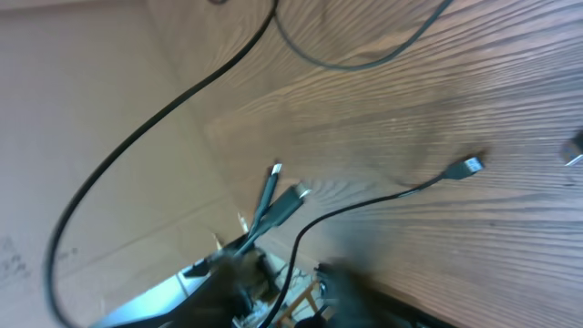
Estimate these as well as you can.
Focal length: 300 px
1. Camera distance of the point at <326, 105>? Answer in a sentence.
From the viewpoint of this photo, the point at <326, 105> is 39.7 centimeters away.
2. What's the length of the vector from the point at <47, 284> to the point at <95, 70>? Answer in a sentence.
A string stretched from the point at <47, 284> to the point at <95, 70> would measure 53.4 centimeters.
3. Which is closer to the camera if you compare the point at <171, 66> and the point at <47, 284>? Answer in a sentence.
Looking at the point at <171, 66> and the point at <47, 284>, the camera sits closer to the point at <47, 284>.
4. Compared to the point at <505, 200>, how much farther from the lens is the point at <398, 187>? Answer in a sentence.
Relative to the camera, the point at <398, 187> is deeper than the point at <505, 200> by 9.6 centimeters.
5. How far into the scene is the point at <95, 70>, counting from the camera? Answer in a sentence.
The depth of the point at <95, 70> is 75.7 centimeters.
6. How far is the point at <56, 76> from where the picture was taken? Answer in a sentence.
From the viewpoint of this photo, the point at <56, 76> is 71.6 centimeters away.
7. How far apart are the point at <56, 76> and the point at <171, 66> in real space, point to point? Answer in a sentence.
The point at <56, 76> and the point at <171, 66> sit about 27.4 centimeters from each other.
